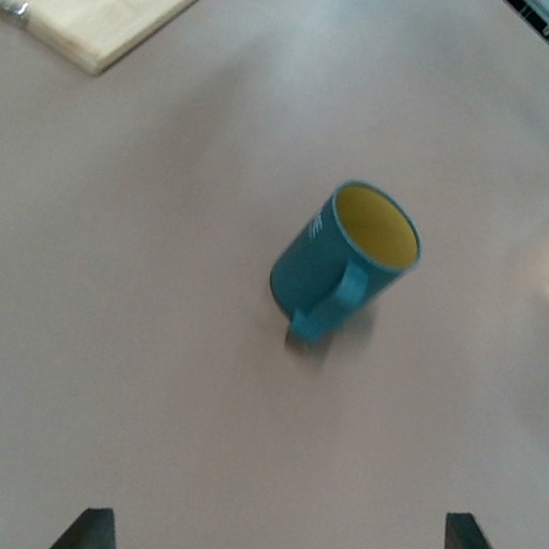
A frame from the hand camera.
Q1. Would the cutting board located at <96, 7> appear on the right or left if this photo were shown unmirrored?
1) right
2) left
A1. 2)

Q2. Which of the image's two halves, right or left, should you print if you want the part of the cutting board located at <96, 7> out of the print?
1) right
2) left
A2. 1)

